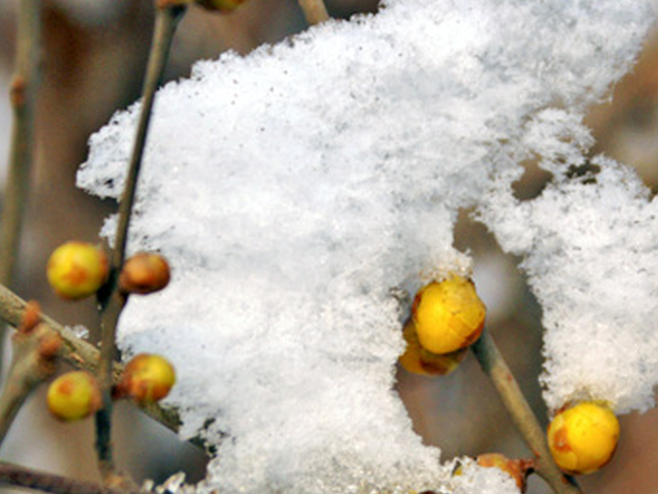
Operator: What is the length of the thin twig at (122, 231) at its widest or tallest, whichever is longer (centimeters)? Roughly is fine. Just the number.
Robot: 6
